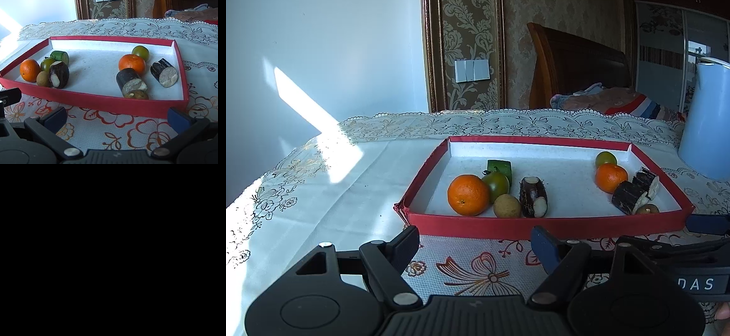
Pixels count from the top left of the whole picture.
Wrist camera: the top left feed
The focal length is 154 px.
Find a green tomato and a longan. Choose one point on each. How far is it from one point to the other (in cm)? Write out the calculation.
Green tomato: pixel (140, 52), depth ≈ 27.0 cm
Longan: pixel (136, 94), depth ≈ 18.0 cm
Difference across the image ≈ 6.4 cm
Depth difference = 27.0 - 18.0 = 9.0 cm
Distance = √(difference across the image² + depth difference²) = √(6.4² + 9.0²) = 11.0 cm
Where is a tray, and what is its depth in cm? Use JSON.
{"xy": [101, 103], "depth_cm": 18.1}
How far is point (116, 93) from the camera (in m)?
0.222
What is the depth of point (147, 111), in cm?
17.1
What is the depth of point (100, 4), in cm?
89.1
